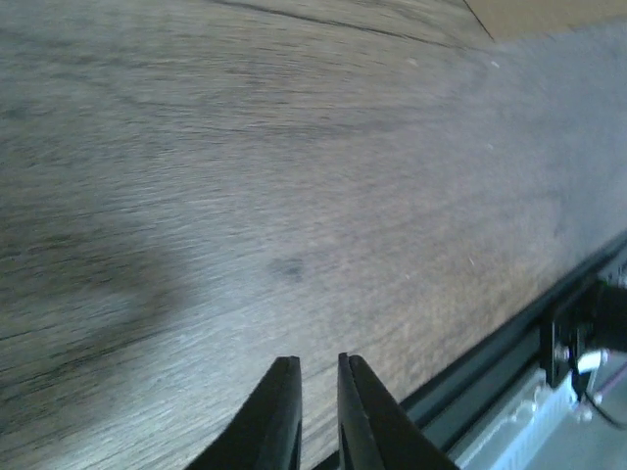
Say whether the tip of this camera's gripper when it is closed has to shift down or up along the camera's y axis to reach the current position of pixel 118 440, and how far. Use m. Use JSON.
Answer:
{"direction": "down", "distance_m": 0.024}

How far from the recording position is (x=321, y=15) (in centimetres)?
14.3

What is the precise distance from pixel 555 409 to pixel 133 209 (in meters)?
0.39

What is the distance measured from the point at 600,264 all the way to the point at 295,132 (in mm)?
402

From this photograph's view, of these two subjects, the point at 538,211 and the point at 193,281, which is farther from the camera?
the point at 538,211

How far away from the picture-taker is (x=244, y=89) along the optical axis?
0.413 feet

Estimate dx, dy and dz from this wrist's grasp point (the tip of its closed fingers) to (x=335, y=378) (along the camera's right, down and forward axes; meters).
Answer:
(0.007, 0.026, 0.070)

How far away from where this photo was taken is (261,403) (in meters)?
0.07

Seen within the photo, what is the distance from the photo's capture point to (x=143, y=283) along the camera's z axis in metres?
0.11

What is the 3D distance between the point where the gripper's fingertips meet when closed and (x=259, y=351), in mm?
49

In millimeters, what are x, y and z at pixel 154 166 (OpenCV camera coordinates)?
(-47, -21, 110)

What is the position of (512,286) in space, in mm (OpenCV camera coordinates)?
(140, 34, 272)

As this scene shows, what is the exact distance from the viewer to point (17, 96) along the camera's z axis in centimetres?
8.9

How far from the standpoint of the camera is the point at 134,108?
10.5cm

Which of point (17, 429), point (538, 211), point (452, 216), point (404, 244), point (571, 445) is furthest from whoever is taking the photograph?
point (571, 445)

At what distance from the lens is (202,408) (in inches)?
4.95

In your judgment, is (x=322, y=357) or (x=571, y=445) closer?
(x=322, y=357)

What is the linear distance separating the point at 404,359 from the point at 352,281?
0.197 ft

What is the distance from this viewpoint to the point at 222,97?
0.12 metres

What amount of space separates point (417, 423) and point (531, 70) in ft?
0.79

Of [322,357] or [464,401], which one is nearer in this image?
[322,357]

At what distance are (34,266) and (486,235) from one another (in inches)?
9.00

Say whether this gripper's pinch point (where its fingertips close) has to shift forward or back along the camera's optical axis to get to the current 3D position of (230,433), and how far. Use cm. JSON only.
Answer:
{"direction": "back", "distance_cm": 3.7}

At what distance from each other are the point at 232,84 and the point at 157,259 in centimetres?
6.0

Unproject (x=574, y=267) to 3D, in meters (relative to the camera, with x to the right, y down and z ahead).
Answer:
(0.242, 0.028, 0.357)

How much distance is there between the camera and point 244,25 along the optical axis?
4.87 inches

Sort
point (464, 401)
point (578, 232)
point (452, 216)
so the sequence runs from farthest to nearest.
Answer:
point (578, 232) → point (464, 401) → point (452, 216)
